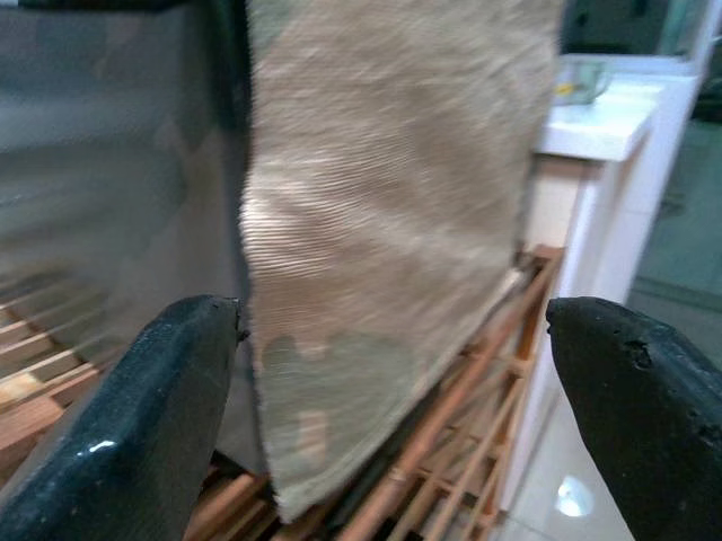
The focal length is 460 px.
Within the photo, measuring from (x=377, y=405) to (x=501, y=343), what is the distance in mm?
204

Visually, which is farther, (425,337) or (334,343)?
(425,337)

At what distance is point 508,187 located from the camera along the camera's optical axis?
377 millimetres

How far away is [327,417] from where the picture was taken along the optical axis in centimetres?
23.5

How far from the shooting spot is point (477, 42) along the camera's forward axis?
0.815 feet

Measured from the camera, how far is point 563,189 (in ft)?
1.964

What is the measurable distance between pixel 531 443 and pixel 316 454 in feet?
2.462

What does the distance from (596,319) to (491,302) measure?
0.349m

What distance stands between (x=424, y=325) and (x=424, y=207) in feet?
0.267

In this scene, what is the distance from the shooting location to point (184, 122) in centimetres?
18.8

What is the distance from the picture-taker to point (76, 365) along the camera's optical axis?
381 mm

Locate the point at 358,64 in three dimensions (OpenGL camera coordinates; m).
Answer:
(-0.002, 0.077, -0.175)

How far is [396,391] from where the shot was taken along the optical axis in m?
0.281

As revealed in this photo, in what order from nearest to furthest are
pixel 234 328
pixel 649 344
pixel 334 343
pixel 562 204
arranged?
pixel 649 344 < pixel 234 328 < pixel 334 343 < pixel 562 204

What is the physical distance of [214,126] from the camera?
7.03 inches

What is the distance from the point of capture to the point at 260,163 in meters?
0.174

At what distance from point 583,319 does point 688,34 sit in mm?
1039

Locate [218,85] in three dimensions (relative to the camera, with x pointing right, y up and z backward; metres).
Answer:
(-0.054, 0.067, -0.169)

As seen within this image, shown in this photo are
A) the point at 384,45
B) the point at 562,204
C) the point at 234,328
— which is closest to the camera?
the point at 234,328

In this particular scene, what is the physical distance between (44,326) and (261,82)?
1.191 ft

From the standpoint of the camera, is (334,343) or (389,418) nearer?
(334,343)

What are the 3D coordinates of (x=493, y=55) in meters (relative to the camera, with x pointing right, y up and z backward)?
(0.078, 0.125, -0.270)
